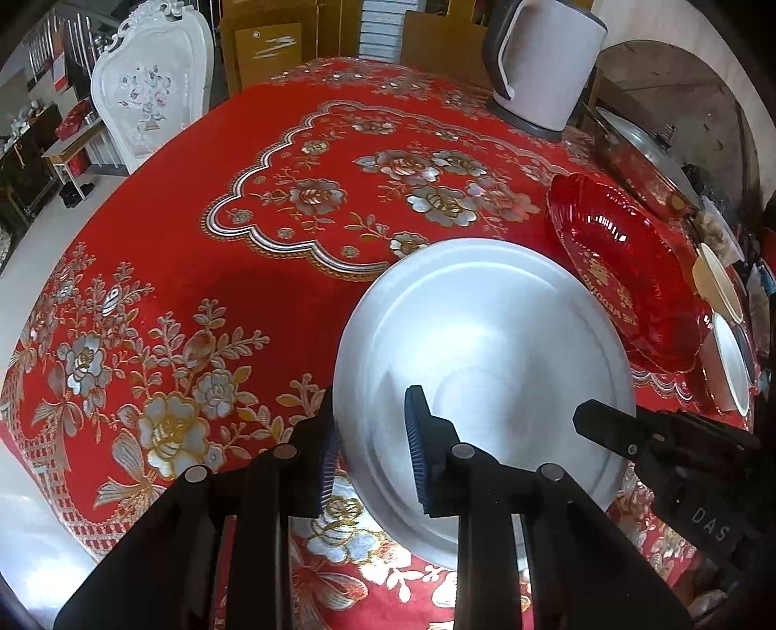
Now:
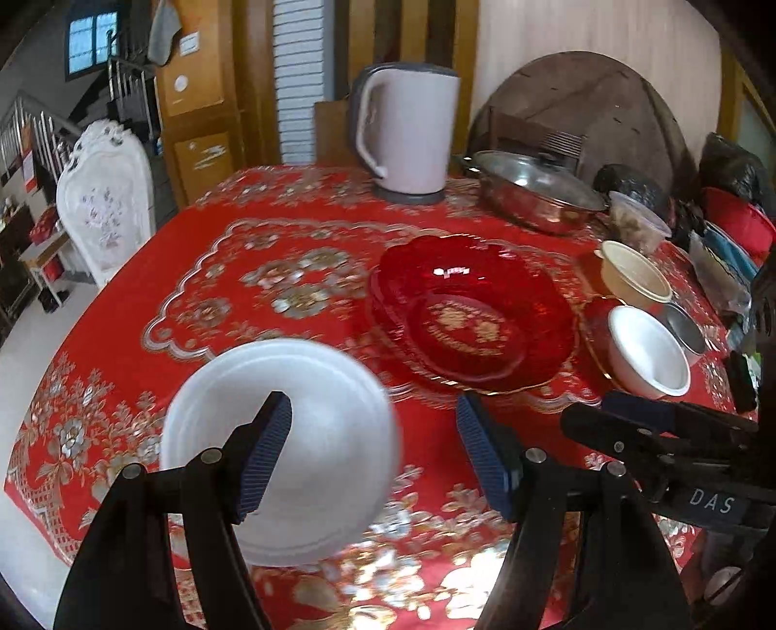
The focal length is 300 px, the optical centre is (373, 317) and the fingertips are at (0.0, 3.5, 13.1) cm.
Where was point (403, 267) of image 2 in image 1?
[569, 199]
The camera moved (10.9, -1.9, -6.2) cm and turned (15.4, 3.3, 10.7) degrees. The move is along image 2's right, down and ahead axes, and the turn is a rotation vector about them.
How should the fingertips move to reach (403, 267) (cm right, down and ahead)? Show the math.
Match in image 1: (569, 199)
Lens distortion: too large to triangulate
Estimated depth ≈ 30.1 cm
Right of the camera = (x - centre x) * depth / focal length = (403 - 373) * 30.1 / 300 = 3.0 cm
Down from the camera = (y - centre y) * depth / focal length = (267 - 317) * 30.1 / 300 = -5.0 cm
Offset = (right, down, depth) - fingertips = (3.0, -5.0, 30.1) - (0.0, 3.5, 13.1) = (3.0, -8.5, 17.0) cm
Would the fingertips close on that exact spot? no
